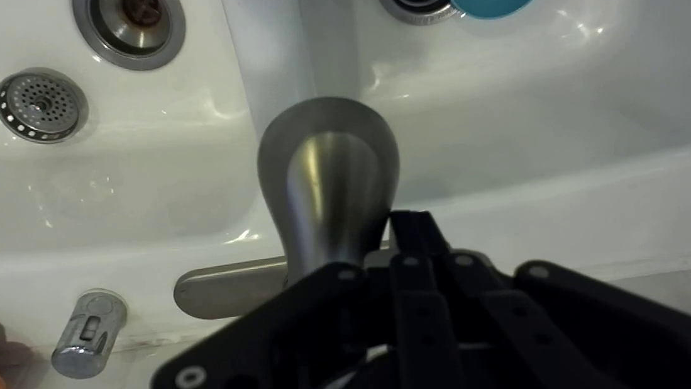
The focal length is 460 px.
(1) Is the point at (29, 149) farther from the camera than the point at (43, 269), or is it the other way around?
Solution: the point at (29, 149)
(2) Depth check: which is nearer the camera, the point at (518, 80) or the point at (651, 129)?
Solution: the point at (651, 129)
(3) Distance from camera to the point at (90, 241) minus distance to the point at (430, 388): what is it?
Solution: 35cm
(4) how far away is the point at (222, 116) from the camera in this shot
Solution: 55cm
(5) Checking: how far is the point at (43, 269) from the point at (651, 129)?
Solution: 57cm
